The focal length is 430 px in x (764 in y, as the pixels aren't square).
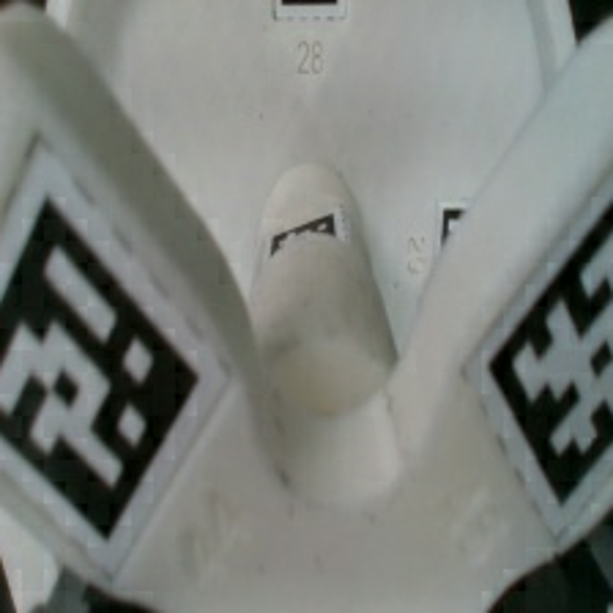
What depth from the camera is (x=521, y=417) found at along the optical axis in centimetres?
5.7

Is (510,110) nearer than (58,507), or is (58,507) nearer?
(58,507)

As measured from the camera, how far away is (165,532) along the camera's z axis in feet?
0.19

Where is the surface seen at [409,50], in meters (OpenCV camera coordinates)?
(0.036, -0.052, 0.161)

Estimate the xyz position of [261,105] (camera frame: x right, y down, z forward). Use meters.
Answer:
(-0.019, -0.042, 0.163)

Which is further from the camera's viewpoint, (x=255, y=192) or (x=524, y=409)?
(x=255, y=192)

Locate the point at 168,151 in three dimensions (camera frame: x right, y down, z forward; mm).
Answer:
(-54, -32, 164)

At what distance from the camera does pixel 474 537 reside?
0.203 feet

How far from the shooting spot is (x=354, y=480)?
0.06m

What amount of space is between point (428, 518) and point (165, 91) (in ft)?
0.45

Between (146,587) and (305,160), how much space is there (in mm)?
121

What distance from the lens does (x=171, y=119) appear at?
6.39 inches

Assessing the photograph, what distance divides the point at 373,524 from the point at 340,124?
119 mm

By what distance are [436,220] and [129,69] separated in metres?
0.12

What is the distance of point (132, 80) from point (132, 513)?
0.13 m

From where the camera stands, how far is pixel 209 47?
15.8 cm

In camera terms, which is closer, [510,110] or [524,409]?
[524,409]

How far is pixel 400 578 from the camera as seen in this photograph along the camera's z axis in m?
0.06

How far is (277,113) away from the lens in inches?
6.43

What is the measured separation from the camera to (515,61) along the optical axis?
161 millimetres
